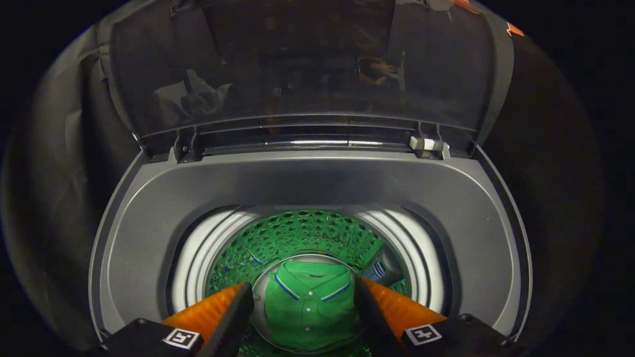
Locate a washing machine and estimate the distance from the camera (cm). 145,248, 14 cm
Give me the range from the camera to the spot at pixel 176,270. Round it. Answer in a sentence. The camera depth at the spot at pixel 176,270 is 18 cm.
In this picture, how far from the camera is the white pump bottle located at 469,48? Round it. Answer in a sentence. I don't see a white pump bottle.
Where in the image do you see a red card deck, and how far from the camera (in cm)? I'd need a view that shows the red card deck, and this one doesn't.
